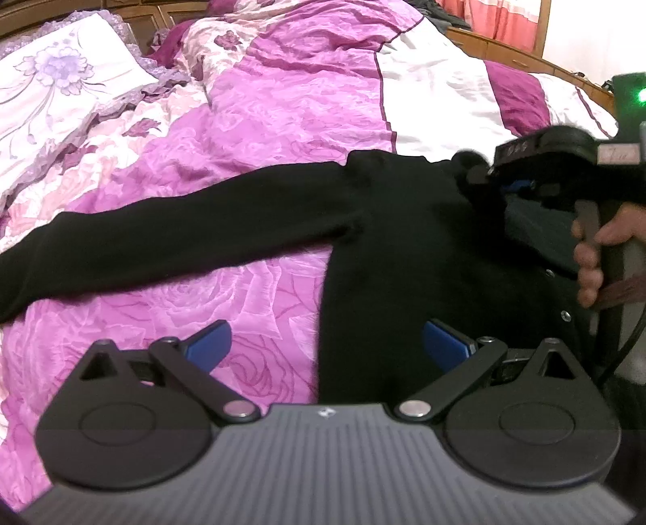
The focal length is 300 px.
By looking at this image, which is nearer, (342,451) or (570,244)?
(342,451)

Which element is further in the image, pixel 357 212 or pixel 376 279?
pixel 357 212

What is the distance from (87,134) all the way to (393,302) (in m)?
0.605

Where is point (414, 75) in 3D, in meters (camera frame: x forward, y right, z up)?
(0.664, 0.223, 0.449)

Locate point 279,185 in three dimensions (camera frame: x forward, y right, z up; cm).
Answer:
(30.0, -5.0, 6.4)

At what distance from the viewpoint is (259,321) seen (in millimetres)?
189

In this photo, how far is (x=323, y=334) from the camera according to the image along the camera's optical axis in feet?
0.585

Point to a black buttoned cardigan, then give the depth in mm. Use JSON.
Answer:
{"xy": [404, 250], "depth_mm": 250}

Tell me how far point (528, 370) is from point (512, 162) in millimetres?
153

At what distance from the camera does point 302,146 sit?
394mm

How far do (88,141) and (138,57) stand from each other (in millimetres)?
495

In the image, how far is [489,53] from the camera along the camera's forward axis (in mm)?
1661

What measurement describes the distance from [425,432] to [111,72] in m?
0.920

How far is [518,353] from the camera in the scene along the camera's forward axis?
0.271ft

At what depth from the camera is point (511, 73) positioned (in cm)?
57.2

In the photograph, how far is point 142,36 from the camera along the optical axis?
2.283ft

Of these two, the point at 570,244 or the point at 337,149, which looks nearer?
the point at 570,244

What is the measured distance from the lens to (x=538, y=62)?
5.151 ft

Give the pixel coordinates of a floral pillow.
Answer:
(53,85)
